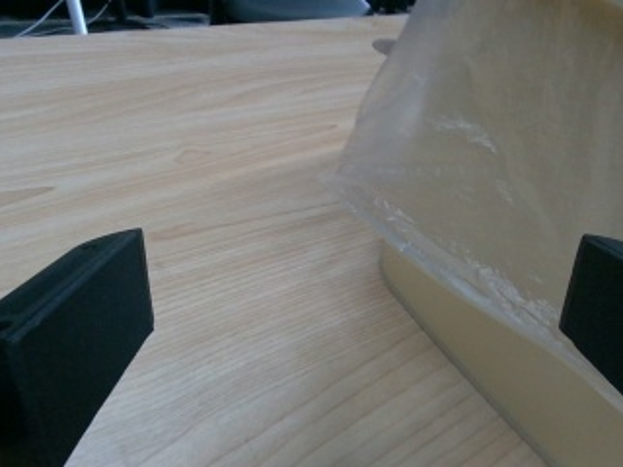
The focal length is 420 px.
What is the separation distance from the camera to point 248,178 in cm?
24.4

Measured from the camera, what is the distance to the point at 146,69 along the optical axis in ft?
1.063

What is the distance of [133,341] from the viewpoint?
8.2 centimetres

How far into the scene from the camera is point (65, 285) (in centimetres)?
6.5

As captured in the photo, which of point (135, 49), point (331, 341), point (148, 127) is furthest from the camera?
point (135, 49)

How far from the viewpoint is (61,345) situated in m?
0.061

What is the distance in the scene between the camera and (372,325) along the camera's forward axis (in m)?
0.182

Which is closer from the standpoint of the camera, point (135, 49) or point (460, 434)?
point (460, 434)

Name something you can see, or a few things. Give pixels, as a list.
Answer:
- bag-covered bin wall (528,164)

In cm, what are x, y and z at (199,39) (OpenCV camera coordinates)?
(-9.9, -17.1, 37.3)

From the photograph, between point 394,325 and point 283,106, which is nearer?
point 394,325

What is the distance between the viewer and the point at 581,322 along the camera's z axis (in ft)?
0.281

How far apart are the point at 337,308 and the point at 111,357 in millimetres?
122

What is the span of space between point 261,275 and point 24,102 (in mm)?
206

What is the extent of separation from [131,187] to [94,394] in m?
0.176

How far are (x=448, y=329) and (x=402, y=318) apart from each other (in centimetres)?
2.0

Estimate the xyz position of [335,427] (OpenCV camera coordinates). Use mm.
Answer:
(9, 69, 150)

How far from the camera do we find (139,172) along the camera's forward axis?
0.236m
